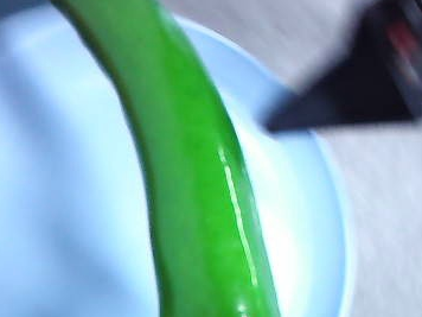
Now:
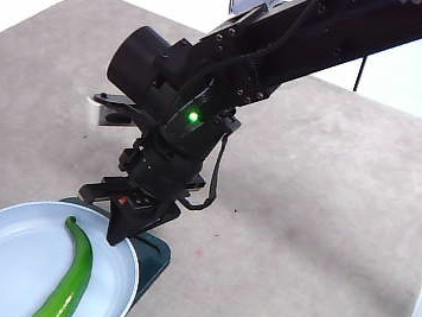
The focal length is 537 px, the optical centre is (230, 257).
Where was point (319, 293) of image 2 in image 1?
[383, 183]
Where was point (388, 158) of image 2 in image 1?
out of view
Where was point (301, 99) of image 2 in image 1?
out of view
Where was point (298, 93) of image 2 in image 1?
out of view
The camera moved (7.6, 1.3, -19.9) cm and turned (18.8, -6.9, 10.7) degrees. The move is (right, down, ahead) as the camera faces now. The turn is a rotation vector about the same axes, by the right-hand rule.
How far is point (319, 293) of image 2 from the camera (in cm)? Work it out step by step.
Match in image 1: (383, 183)
Lens distortion: small
With the camera's turn undone = (383, 183) rotated by (-18.8, 6.9, -10.7) degrees = (455, 326)
Disparity in x = 455 - 319 = 136 px
Pixels from centre = 455 - 230 = 225 px
Depth = (focal length * move right - pixels from centre * move ahead) / disparity = (537 * 7.6 - 225 * (-19.9)) / 136 = (4081.2 - (-4477.5)) / 136 = 8558.7 / 136 = 62.9 cm
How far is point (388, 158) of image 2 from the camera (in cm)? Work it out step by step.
Match in image 1: out of view, so can't triangulate
Depth by eye: about 81.9 cm
